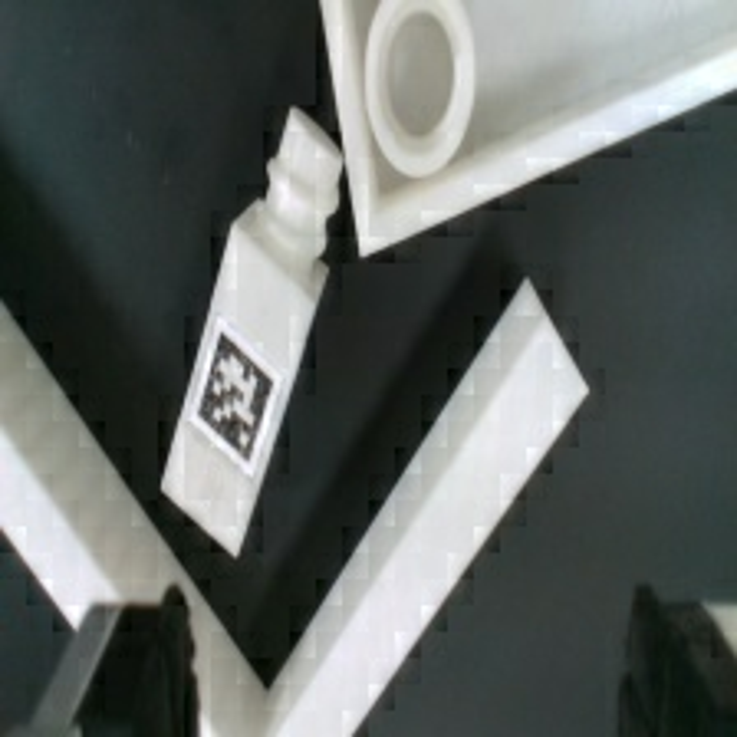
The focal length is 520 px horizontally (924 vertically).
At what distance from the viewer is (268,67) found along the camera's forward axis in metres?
0.186

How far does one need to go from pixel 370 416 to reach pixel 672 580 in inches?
5.08

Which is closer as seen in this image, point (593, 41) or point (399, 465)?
point (593, 41)

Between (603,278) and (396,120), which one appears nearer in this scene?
(396,120)

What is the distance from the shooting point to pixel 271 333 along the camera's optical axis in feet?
0.571

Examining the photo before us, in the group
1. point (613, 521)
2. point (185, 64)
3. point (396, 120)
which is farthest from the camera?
point (613, 521)

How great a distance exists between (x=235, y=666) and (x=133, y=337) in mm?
88

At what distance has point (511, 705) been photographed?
0.748 feet

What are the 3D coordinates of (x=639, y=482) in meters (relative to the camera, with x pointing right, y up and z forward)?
(0.105, -0.026, 0.206)

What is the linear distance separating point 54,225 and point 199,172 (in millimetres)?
59

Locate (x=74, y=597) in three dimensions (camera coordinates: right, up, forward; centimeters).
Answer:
(-11.5, -5.1, 20.0)

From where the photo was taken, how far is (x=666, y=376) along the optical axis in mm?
198

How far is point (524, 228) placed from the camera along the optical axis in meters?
0.191

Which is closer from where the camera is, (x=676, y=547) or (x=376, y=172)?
(x=376, y=172)

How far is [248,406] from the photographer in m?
0.179

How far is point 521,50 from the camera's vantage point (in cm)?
18.0

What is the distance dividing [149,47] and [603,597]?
21.3 centimetres

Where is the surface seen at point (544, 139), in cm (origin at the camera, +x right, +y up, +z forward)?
(5.2, 3.8, 15.8)

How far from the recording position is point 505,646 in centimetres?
22.3

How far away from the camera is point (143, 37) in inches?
7.35

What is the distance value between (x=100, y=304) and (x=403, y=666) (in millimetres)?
151

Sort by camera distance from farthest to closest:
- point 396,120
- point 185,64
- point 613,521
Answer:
point 613,521, point 185,64, point 396,120

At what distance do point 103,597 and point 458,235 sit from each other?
0.509 feet
